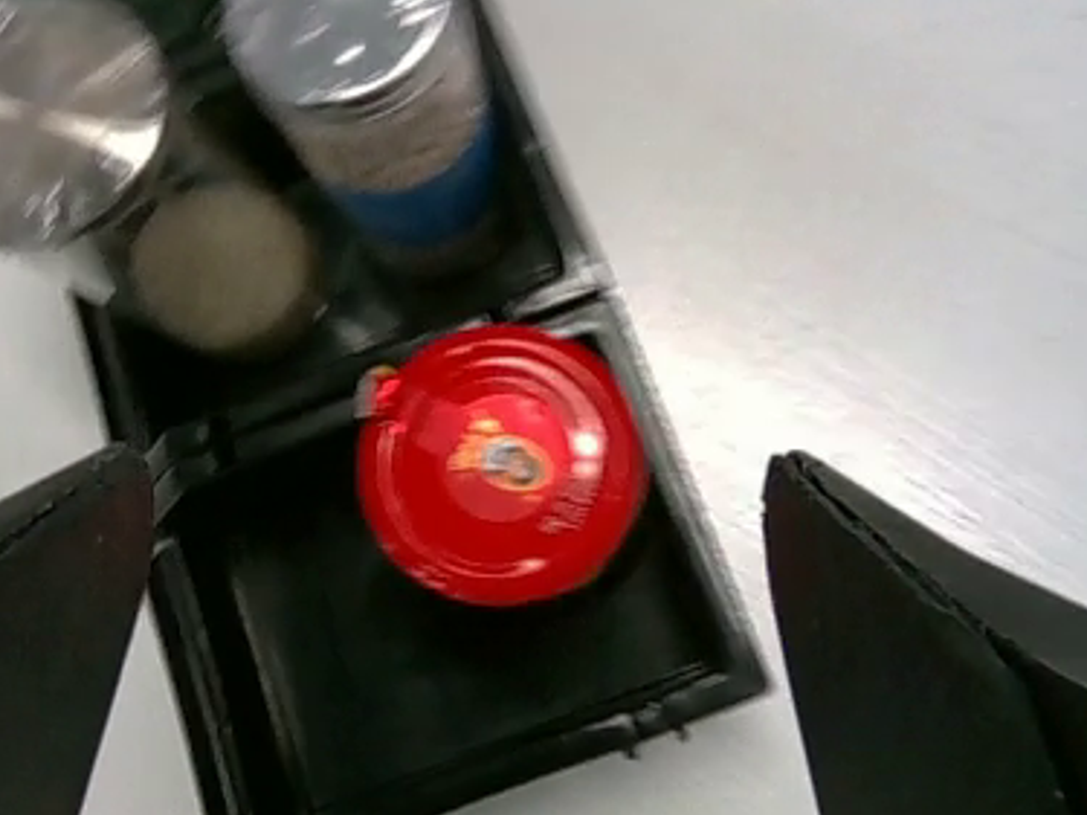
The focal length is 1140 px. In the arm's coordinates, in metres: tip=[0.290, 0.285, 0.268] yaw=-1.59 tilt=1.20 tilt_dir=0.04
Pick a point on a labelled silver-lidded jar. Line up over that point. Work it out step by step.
Labelled silver-lidded jar: pixel (56, 146)
Where the gripper would land: (551, 573)
Gap right in the picture ≈ -0.121 m
Gap up in the picture ≈ 0.104 m
Picture right, in the arm's axes = (cos(yaw), sin(yaw)) = (cos(-1.59), sin(-1.59)) = (-0.019, -1.000)
Picture up, in the arm's axes = (-sin(yaw), cos(yaw)) = (1.000, -0.019)
Move = gap right × picture right + gap up × picture up = -0.121 × (-0.019, -1.000) + 0.104 × (1.000, -0.019) = (0.106, 0.119) m
Target = tip + move = (0.290, 0.285) + (0.106, 0.119) = (0.396, 0.404) m
Distance to move = √(0.106² + 0.119²) = 0.159 m
Already lined up (within 0.02 m)? 0.159 ≥ 0.02, so no
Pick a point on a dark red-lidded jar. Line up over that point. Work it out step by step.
Dark red-lidded jar: pixel (500, 456)
Where the gripper would land: (551, 573)
Gap right in the picture ≈ -0.012 m
Gap up in the picture ≈ 0.027 m
Picture right, in the arm's axes = (cos(yaw), sin(yaw)) = (cos(-1.59), sin(-1.59)) = (-0.019, -1.000)
Picture up, in the arm's axes = (-sin(yaw), cos(yaw)) = (1.000, -0.019)
Move = gap right × picture right + gap up × picture up = -0.012 × (-0.019, -1.000) + 0.027 × (1.000, -0.019) = (0.027, 0.011) m
Target = tip + move = (0.290, 0.285) + (0.027, 0.011) = (0.317, 0.296) m
Distance to move = √(0.027² + 0.011²) = 0.029 m
Already lined up (within 0.02 m)? 0.029 ≥ 0.02, so no
